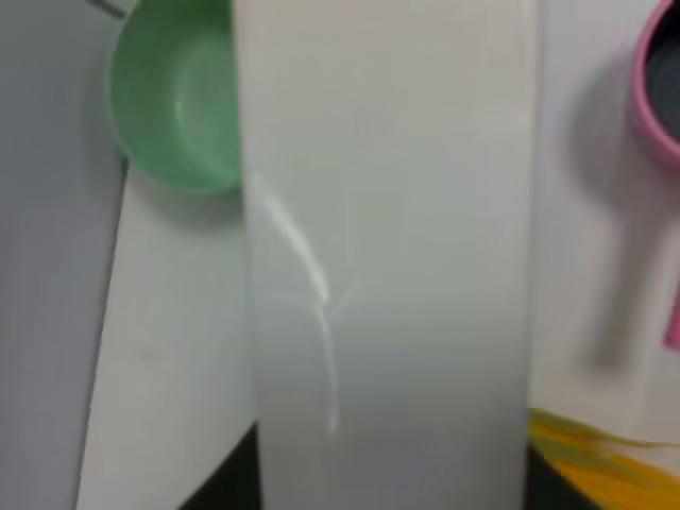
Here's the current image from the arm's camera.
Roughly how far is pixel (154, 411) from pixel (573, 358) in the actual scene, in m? 0.247 m
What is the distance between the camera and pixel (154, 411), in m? 0.394 m
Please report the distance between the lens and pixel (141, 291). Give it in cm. 40.4 cm
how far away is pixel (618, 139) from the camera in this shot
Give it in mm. 287 mm
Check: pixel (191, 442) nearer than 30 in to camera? yes
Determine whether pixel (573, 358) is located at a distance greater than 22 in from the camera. no
